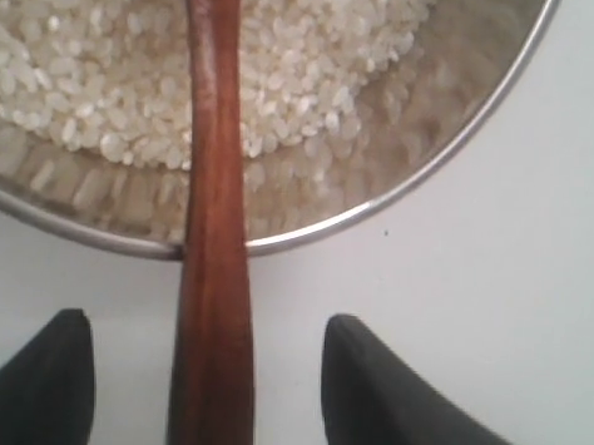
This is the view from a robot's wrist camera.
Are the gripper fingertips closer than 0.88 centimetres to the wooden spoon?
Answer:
no
